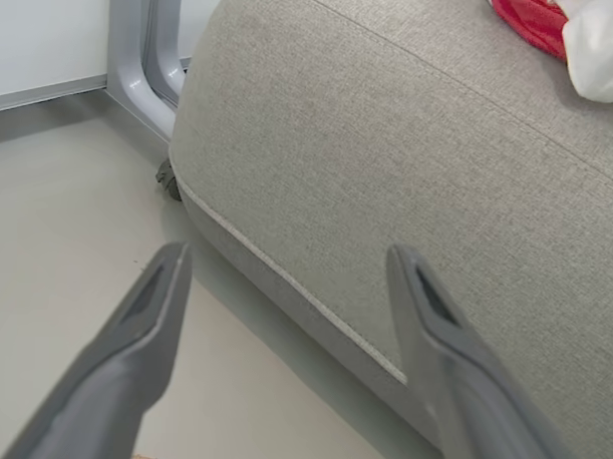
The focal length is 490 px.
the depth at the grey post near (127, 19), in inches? Looks like 23.3in.
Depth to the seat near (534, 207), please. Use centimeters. It's roughly 30.0cm from the lens.
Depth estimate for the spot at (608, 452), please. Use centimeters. Close to 31.7cm.
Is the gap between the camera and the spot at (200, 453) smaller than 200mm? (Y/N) N
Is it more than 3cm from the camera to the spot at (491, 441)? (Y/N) Y
